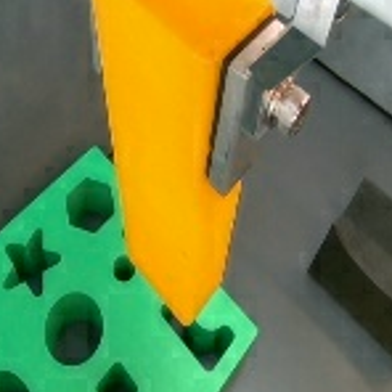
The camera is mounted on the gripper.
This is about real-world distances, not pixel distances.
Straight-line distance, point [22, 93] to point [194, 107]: 0.37 meters.
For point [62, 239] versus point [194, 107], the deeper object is point [62, 239].
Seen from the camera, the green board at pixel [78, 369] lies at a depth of 0.35 meters.
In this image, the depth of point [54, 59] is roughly 0.46 meters.
